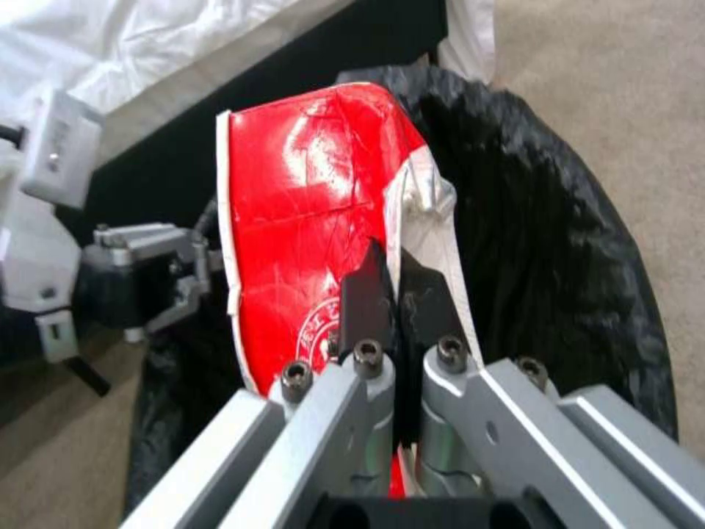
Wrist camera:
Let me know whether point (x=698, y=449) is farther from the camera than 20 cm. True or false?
true

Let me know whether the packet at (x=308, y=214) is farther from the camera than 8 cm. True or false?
true

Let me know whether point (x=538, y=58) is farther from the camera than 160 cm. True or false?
false

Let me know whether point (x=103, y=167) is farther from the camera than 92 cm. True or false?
false

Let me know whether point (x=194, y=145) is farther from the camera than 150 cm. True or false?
false

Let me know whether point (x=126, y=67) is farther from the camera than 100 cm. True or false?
false

